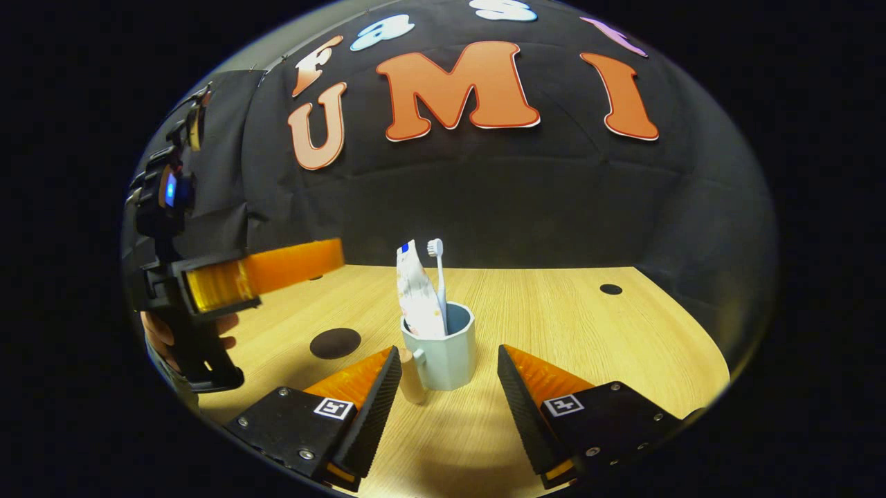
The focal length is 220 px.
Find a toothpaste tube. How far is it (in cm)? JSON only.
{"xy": [419, 305], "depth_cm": 21.4}
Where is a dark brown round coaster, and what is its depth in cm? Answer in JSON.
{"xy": [333, 344], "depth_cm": 30.8}
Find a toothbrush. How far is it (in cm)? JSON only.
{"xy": [435, 244], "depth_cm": 24.7}
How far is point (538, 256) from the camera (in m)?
0.52
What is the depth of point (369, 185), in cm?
54.6
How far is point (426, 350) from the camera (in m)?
0.19
